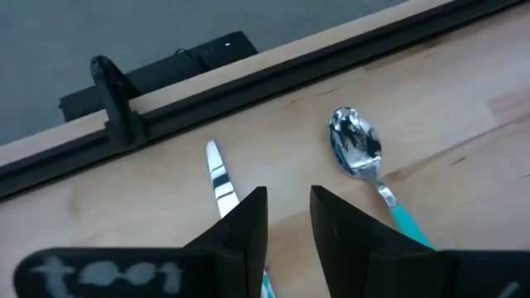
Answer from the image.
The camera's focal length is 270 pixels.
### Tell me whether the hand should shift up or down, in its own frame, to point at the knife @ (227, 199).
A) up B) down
B) down

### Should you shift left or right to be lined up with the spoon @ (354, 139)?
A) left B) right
B) right

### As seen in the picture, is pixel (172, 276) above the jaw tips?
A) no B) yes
A) no

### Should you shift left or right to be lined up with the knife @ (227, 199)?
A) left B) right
A) left

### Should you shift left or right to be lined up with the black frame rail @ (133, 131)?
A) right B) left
B) left

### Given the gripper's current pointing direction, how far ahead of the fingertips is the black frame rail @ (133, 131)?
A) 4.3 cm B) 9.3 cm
B) 9.3 cm

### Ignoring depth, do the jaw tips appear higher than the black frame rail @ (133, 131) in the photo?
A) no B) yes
A) no

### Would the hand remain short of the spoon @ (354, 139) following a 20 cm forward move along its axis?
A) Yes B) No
B) No

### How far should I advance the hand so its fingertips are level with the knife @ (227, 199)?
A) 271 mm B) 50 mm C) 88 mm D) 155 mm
C) 88 mm

